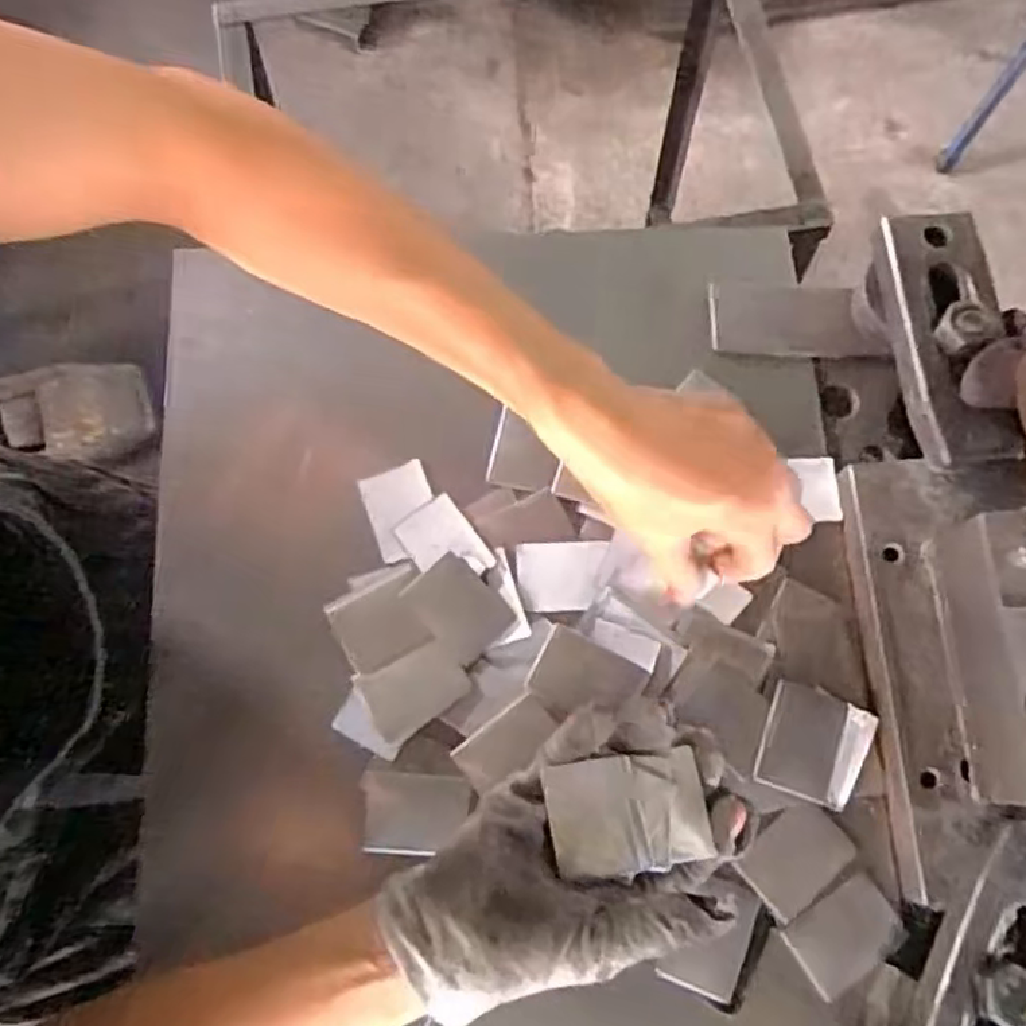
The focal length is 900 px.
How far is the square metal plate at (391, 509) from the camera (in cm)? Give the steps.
Edge pixels: (376, 474), (406, 560)
Physical span ≈ 4.6 cm
Apparent span = √((406 − 376)² + (560 − 474)²) = 91 px
Distance = focal length × physical span ÷ apparent span = 900 × 4.6 ÷ 91 = 45.5 cm
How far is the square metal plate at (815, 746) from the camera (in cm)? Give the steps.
Edge pixels: (830, 694), (792, 797)
Physical span ≈ 5.2 cm
Apparent span = √((830 − 792)² + (797 − 694)²) = 110 px
Distance = focal length × physical span ÷ apparent span = 900 × 5.2 ÷ 110 = 42.5 cm
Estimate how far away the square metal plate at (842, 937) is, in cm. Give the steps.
Edge pixels: (802, 971), (890, 903)
Physical span ≈ 5.0 cm
Apparent span = √((890 − 802)² + (971 − 903)²) = 111 px
Distance = focal length × physical span ÷ apparent span = 900 × 5.0 ÷ 111 = 40.5 cm
